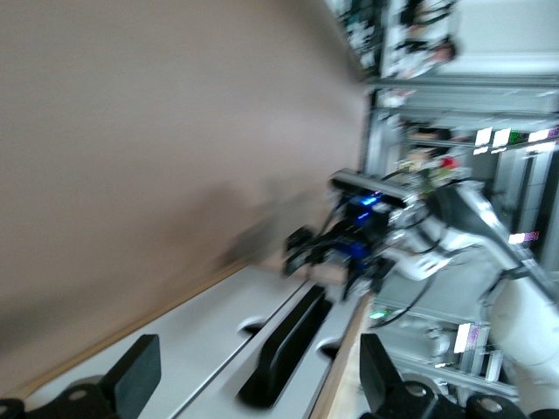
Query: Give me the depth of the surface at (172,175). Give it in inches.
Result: 14.4 in
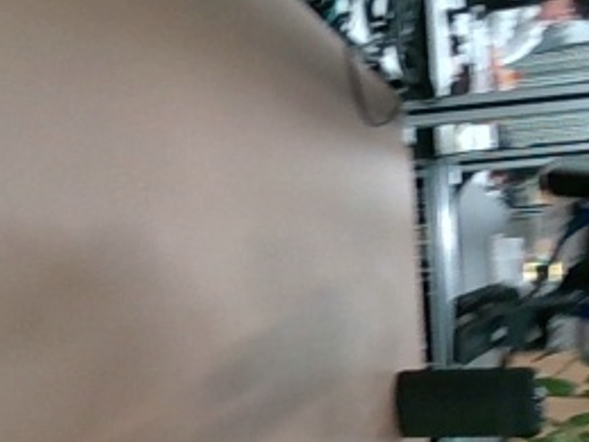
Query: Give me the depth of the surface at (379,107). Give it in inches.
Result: 50.0 in
